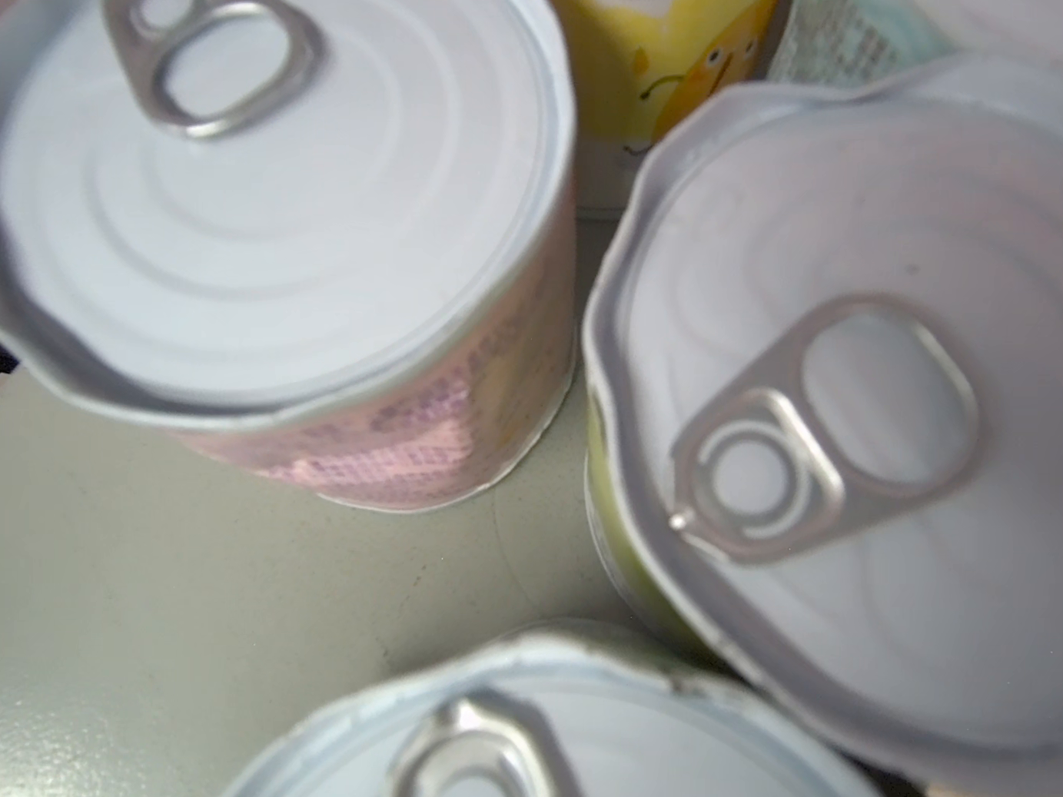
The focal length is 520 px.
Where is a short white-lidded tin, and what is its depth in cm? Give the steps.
Location: (961, 360)
Opposite edges: (958, 58), (958, 785)
Apparent span = 785 - 58 = 727 px
True span ≈ 7.4 cm
Distance from the camera = focal length × true span / apparent span = 520 × 7.4 / 727 = 5.3 cm
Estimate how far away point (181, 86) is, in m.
0.065
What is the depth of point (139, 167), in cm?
6.2
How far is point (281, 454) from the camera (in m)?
0.066
